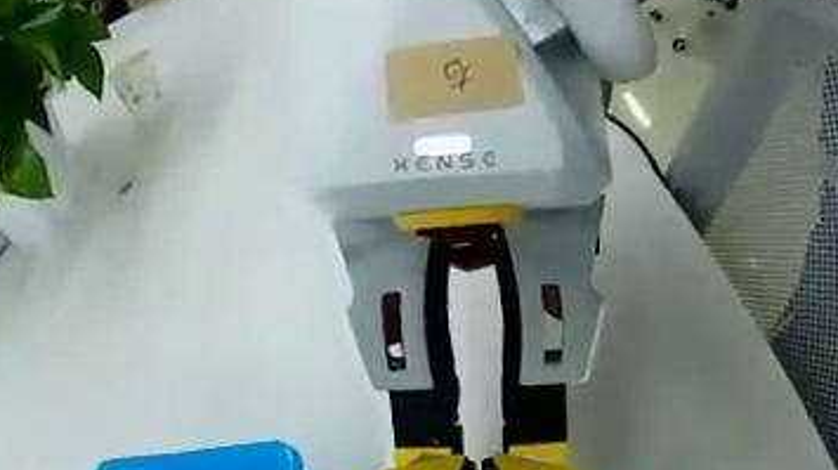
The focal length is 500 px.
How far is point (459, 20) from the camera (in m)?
0.091
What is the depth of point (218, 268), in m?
0.336
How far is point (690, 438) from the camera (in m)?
0.207
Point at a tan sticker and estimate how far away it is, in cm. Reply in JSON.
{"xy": [473, 74], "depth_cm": 8.9}
